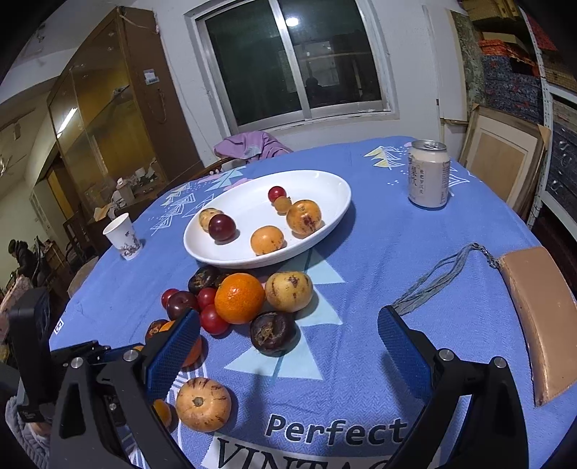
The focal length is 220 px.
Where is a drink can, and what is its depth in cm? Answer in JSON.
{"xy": [429, 162], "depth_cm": 23.2}
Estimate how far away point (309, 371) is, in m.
0.154
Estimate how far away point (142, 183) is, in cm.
135.1
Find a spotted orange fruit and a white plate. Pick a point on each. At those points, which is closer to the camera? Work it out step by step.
Spotted orange fruit: at (239, 298), depth ≈ 17.6 cm
White plate: at (247, 202), depth ≈ 40.5 cm
Depths: 17.6 < 40.5
Answer: spotted orange fruit
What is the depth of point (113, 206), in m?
1.161
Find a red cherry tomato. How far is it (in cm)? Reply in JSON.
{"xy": [211, 321], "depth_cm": 19.2}
